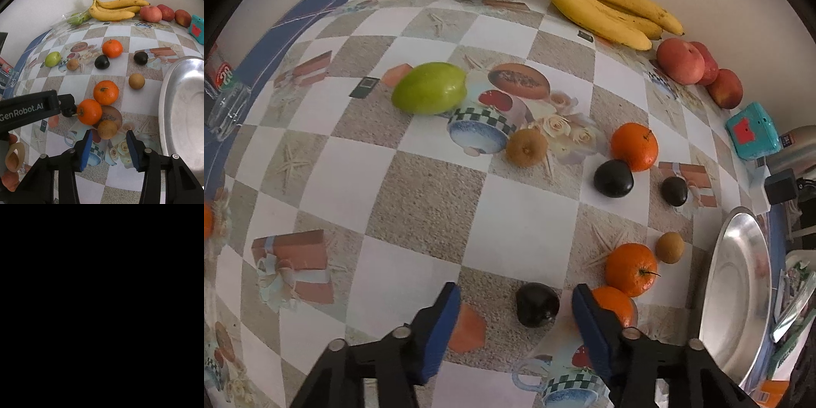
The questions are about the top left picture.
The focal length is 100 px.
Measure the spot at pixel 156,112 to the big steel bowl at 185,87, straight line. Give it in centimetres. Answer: The distance is about 7.8 cm.
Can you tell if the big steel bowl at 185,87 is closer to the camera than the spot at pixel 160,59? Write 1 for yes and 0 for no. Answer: 1
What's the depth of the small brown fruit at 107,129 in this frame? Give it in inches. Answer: It's about 4.7 in away.
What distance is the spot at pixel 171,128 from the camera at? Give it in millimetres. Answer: I'd estimate 110 mm.
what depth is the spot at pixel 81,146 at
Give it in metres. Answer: Roughly 0.083 m.
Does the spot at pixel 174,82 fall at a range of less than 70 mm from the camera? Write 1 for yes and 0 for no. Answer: 0
